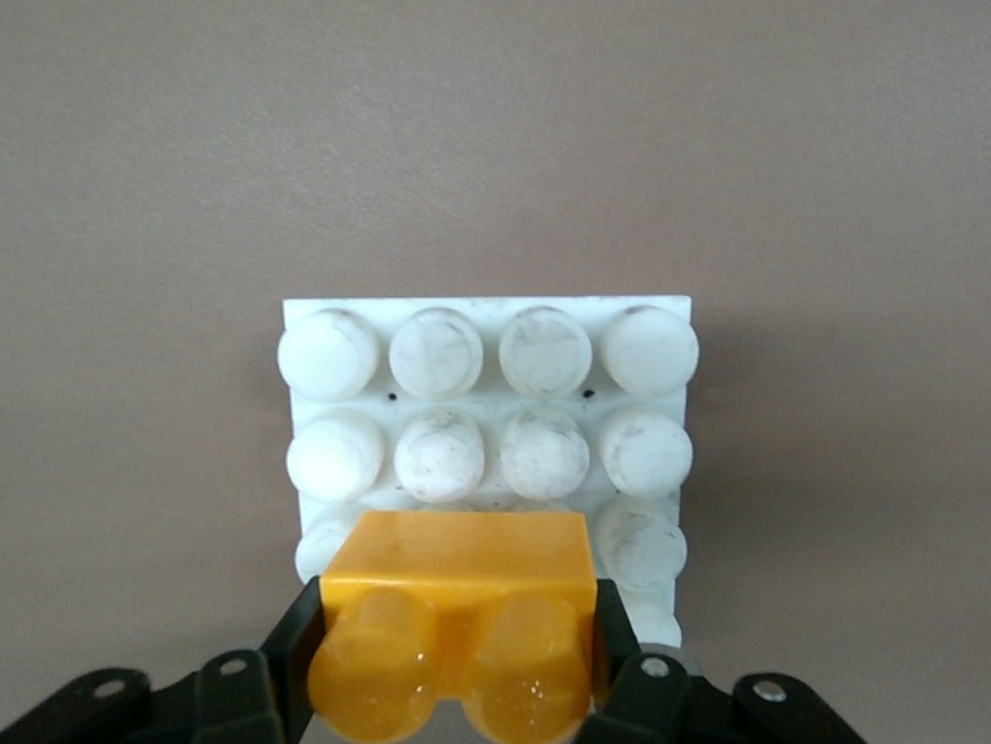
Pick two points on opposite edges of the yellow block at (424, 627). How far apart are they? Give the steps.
Real size ≈ 5.6 cm
Endpoints: (328, 626), (591, 629)
Size in pixels = √((591 − 328)² + (629 − 626)²) = 263 px
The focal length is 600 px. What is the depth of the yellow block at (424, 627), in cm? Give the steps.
Distance = focal length × real size / size in pixels = 600 × 5.6 / 263 = 12.8 cm
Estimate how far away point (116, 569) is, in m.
0.21
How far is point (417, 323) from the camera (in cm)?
17.5
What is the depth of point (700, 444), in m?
0.21
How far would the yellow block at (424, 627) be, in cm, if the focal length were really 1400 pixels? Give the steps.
Distance = focal length × real size / size in pixels = 1400 × 5.6 / 263 = 29.8 cm
